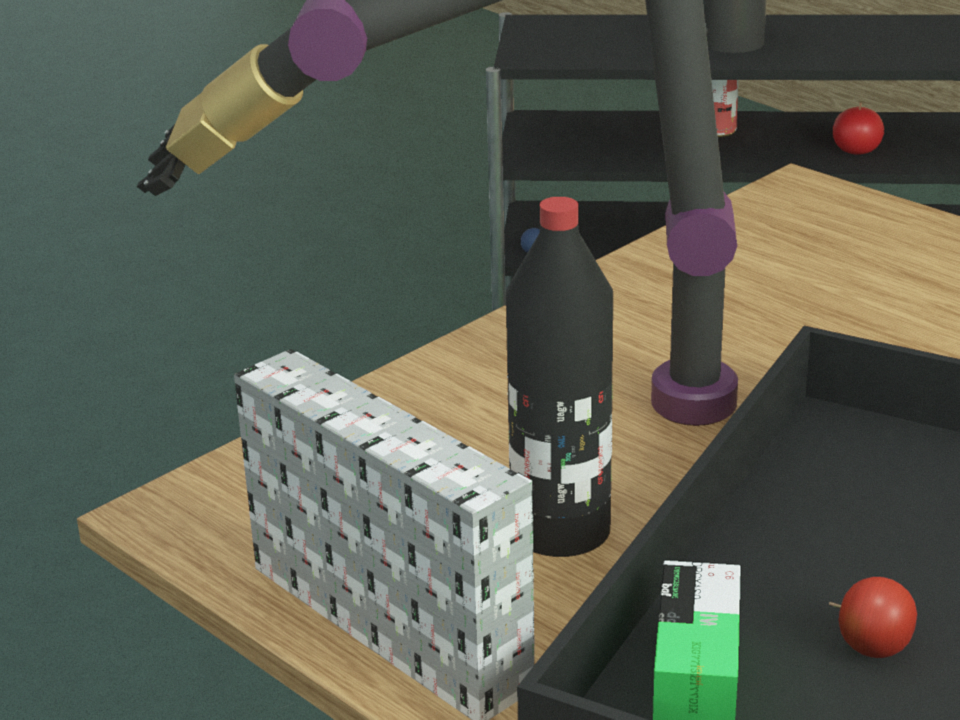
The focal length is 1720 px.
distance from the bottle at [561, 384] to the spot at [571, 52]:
1.16 meters
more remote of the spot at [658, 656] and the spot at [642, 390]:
the spot at [642, 390]
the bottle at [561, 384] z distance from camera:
1.39 meters
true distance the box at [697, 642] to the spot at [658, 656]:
0.03 meters
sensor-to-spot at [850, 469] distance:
1.58 meters
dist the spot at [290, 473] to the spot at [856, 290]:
0.79 meters
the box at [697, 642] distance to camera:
1.26 meters
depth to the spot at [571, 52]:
2.45 meters
